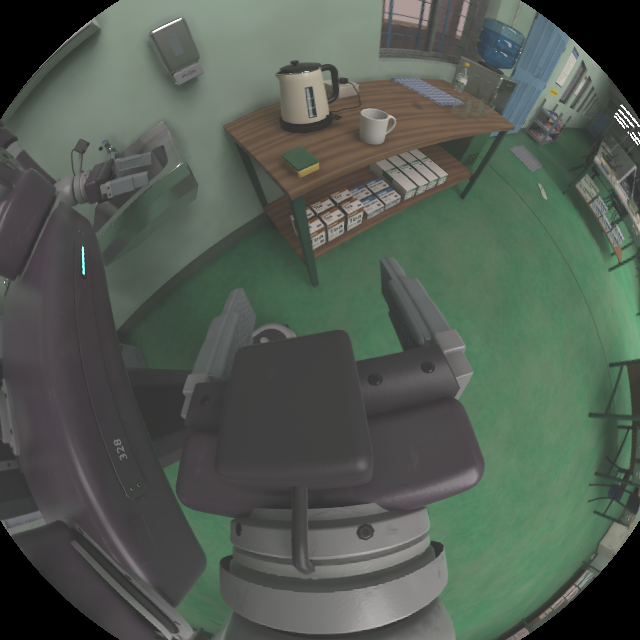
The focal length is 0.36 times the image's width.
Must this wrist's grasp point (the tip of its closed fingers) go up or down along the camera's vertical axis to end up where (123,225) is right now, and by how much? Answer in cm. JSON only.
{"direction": "up", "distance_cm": 24.4}

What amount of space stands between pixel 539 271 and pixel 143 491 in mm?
2210

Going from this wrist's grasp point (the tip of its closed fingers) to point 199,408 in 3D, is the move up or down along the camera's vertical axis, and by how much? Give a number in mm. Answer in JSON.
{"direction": "down", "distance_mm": 54}

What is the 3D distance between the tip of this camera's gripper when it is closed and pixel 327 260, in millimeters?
1157

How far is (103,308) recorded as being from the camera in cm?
13.2

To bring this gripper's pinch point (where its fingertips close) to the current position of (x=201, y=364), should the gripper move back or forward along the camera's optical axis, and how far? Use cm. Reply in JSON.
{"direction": "back", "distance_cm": 5.6}

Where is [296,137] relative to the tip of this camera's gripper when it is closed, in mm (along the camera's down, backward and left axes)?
(-543, -387, 68)

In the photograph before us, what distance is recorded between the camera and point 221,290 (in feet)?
4.172

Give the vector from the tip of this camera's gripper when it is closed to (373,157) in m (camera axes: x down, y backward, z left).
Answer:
(-0.430, -0.353, -0.153)

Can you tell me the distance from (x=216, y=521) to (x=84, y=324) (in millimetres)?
1657

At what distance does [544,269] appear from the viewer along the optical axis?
117.8 centimetres

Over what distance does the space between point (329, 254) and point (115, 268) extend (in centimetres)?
120.9

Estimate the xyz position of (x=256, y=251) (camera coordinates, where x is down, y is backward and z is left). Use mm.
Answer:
(-418, -1309, 387)

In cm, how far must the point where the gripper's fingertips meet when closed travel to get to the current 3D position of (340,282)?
110.1

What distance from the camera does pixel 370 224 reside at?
104.0 cm

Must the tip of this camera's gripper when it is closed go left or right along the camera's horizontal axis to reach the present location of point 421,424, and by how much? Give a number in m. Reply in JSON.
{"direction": "right", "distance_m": 0.032}

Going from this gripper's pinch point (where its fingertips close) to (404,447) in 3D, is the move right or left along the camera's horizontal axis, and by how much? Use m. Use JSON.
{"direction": "right", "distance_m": 0.026}

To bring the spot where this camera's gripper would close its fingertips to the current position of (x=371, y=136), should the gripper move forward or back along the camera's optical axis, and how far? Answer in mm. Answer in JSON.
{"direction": "forward", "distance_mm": 331}

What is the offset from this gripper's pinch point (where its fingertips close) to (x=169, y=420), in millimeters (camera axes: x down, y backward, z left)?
(253, -252, 341)

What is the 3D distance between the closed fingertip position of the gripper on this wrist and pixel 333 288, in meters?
1.088
